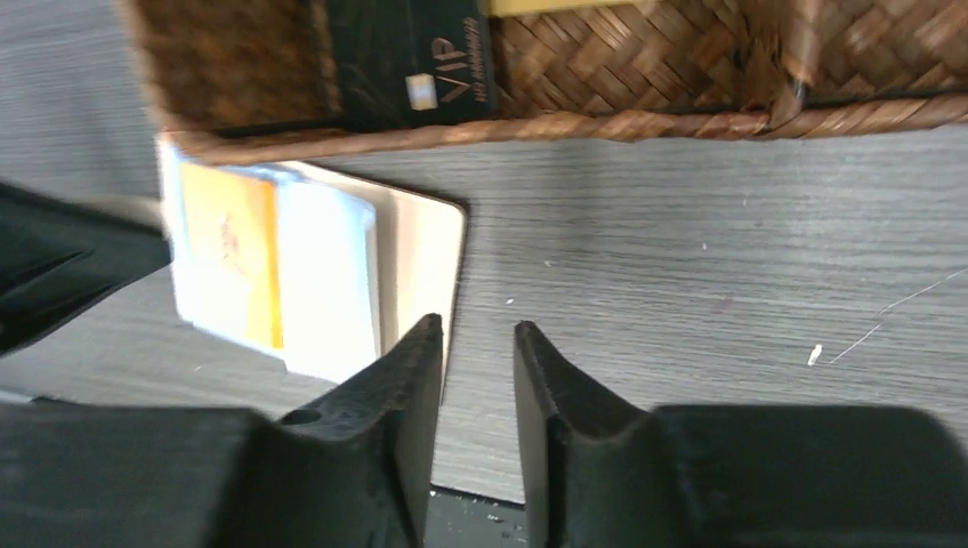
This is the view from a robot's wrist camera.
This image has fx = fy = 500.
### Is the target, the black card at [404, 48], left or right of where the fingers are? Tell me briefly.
left

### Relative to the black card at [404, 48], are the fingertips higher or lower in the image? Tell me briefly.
In the image, the fingertips appear lower than the black card at [404, 48].

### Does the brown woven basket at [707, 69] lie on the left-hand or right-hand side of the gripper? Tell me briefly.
Right.

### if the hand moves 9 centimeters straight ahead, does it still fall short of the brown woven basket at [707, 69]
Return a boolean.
false

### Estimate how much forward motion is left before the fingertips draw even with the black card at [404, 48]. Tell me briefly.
8.3 centimeters or so.

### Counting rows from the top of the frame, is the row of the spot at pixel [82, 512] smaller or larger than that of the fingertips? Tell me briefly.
The row number is larger for the spot at pixel [82, 512].

